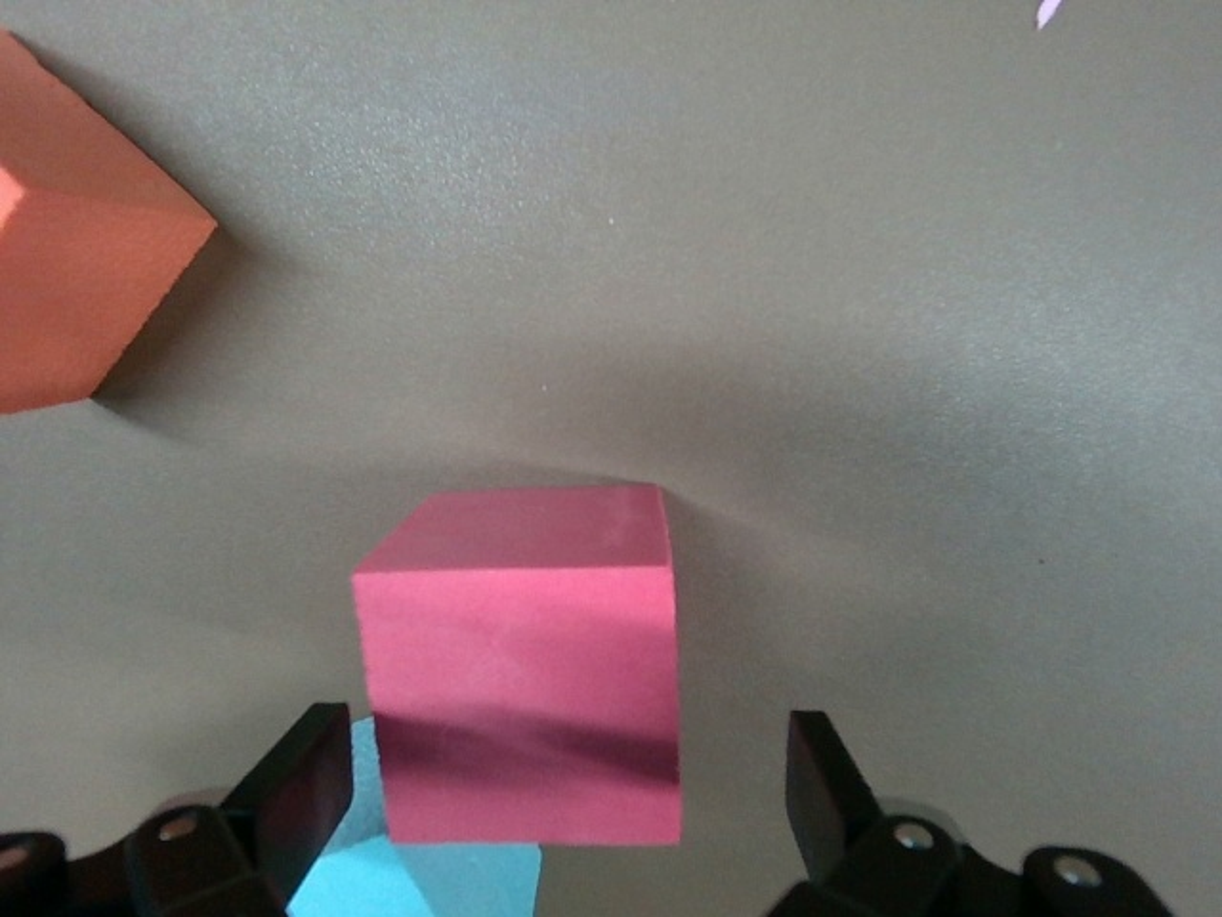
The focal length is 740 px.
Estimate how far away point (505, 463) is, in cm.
19.2
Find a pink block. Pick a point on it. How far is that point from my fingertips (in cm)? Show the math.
Where the fingertips would meet: at (570, 746), depth ~ 16.4 cm
Pink block: at (516, 610), depth ~ 13.7 cm
Ahead = object depth - fingertip depth = 13.7 - 16.4 = -2.7 cm
Right of the fingertips ~ -0.8 cm
Down from the fingertips ~ -3.6 cm
Distance = sqrt(ahead**2 + right**2 + down**2) = sqrt((-2.7)**2 + (-0.8)**2 + (-3.6)**2) = 4.6 cm
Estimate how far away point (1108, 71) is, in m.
0.168
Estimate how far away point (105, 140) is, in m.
0.163
